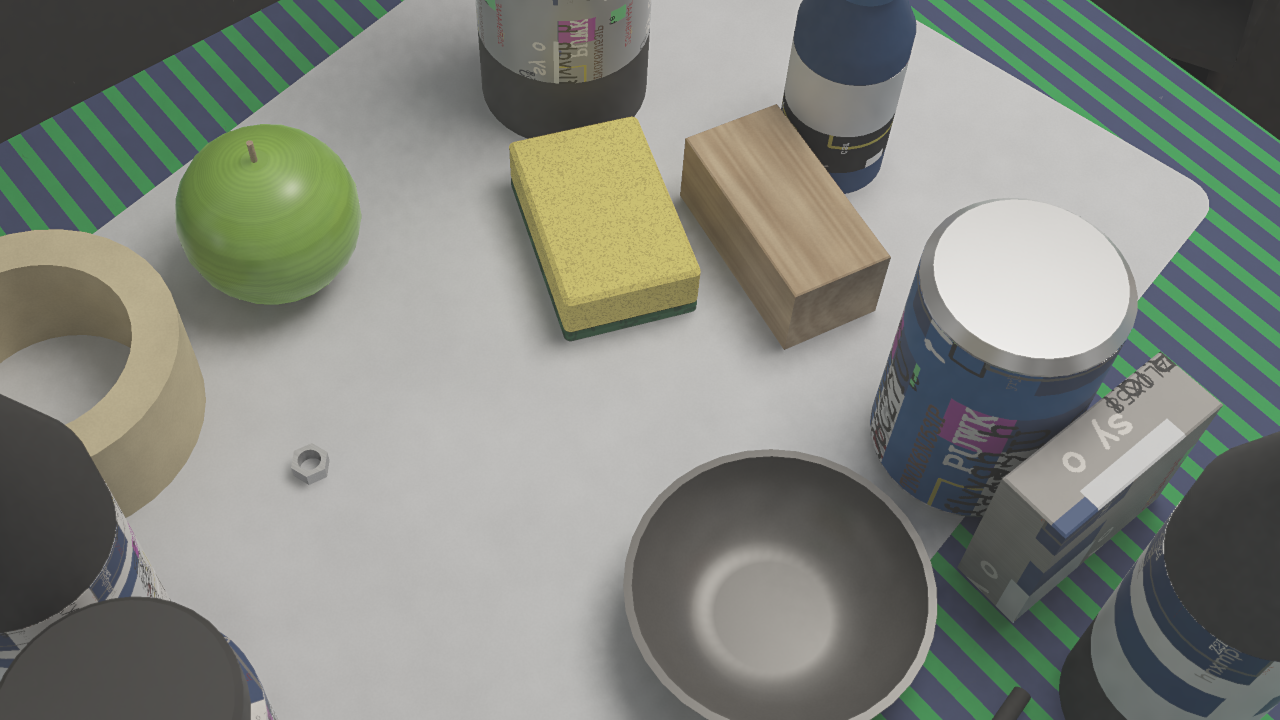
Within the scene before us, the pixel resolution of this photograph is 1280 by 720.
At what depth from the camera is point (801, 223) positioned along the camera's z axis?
0.605 metres

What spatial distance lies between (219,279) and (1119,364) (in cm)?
36.5

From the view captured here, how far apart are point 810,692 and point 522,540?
12.1 centimetres

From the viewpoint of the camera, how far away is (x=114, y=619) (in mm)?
410

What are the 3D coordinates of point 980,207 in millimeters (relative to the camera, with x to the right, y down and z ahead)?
(118, -53, 521)

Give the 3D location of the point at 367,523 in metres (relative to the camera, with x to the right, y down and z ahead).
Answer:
(-0.103, 0.062, 0.569)

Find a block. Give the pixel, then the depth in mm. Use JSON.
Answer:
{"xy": [782, 226], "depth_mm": 604}

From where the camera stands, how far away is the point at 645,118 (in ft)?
2.244

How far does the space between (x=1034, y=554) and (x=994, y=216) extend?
0.117 metres

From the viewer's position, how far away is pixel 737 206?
1.996 feet

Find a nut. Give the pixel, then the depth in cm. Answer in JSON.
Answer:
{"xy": [309, 454], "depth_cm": 58.0}

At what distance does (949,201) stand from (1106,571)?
0.182m

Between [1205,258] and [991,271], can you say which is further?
[1205,258]

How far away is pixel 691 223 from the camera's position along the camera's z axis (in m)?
0.652

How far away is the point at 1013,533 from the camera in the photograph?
0.521 metres

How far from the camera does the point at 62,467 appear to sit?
0.407m

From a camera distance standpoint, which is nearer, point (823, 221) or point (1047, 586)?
point (1047, 586)

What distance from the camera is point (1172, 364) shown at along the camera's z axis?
0.535m

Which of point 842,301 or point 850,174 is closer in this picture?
point 842,301
